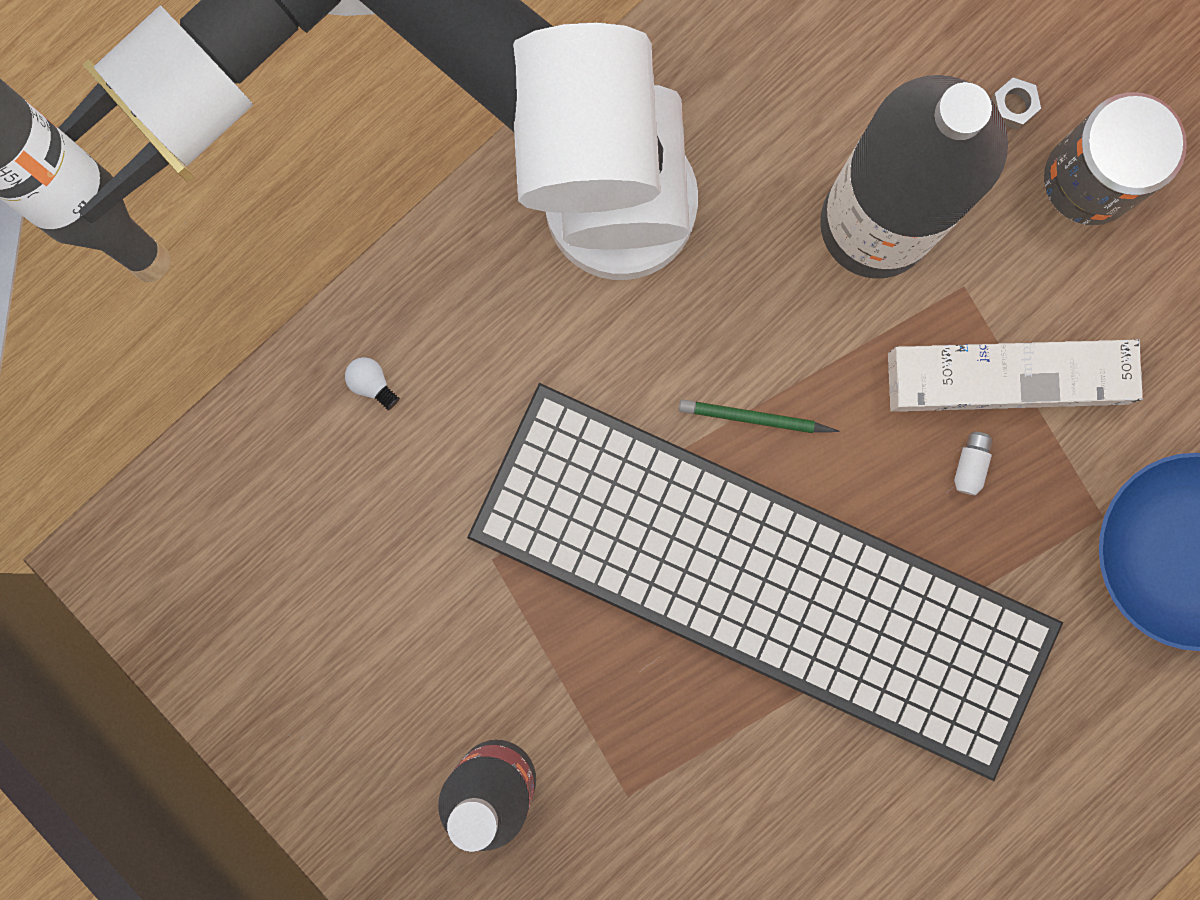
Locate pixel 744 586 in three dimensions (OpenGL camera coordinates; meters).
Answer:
(0.108, -0.102, -1.228)

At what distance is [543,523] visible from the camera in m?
1.232

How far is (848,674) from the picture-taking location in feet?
4.023

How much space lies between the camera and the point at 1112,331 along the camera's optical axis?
1.260 metres

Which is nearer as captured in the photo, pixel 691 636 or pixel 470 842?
pixel 470 842

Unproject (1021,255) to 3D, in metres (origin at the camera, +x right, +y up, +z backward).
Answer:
(0.325, 0.150, -1.264)

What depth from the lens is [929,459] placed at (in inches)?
49.29

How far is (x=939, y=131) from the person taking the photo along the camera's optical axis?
97.3cm

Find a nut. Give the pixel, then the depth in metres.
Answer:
(1025, 94), 1.264 metres

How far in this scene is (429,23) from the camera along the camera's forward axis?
1.044 m

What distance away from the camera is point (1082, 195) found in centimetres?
120.4

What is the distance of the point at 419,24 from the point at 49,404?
124.3cm

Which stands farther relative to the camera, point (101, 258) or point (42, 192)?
point (101, 258)

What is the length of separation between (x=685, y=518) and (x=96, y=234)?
1.535 feet

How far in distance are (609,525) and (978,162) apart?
1.302 feet

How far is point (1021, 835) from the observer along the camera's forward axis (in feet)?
4.037

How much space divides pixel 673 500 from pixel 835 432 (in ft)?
0.448

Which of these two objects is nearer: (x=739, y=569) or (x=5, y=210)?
(x=739, y=569)

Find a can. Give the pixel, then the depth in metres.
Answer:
(1115,158), 1.158 metres
